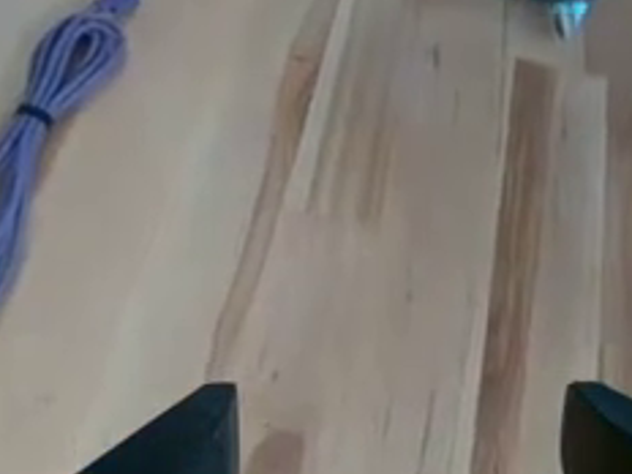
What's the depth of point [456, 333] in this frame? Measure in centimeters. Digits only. 33.1
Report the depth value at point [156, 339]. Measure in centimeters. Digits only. 31.9
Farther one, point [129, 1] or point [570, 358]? point [129, 1]
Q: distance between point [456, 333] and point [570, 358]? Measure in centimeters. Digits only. 4.4
